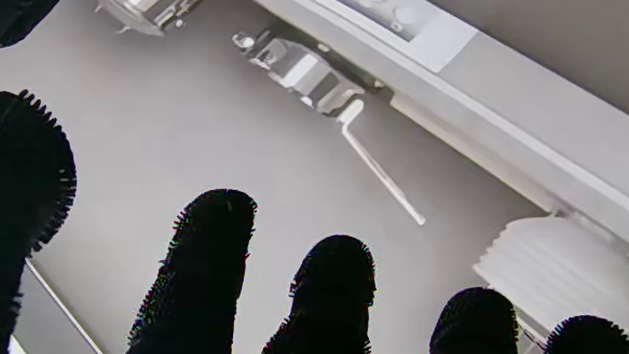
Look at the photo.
Depth reading at the spot at (498,105)? Measure in millimetres.
About 518 mm
Where along the depth axis is the spot at (593,86), counting from the camera? Measure in millimetres.
About 491 mm
how far away is the spot at (613,48) from the camera in this shot
Measure in millimetres.
About 411 mm
Please tell me the depth of the spot at (186,30) as seen from the camera. Measure in millimetres.
About 616 mm
From where this photo was taken, how far away is the spot at (572,181)? Measure in millimetres.
About 485 mm
Quick check: how far is the spot at (572,181) from the spot at (593,86)? Measure in millimetres.
About 79 mm
Looking at this photo, what's the depth of the spot at (571,168)? Measure in millimetres.
About 488 mm
